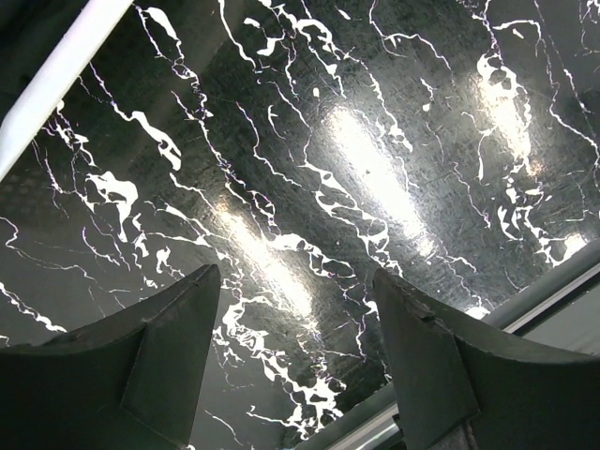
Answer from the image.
Estimate how far from the lens the spot at (x=402, y=67) is.
About 284 millimetres
What's the camera's distance to the spot at (x=355, y=281)?
About 323 millimetres
The spot at (x=495, y=128) closer than 410 millimetres to the lens?
Yes
Between the spot at (x=400, y=229) and the spot at (x=402, y=67), what's the distance?
About 130 millimetres
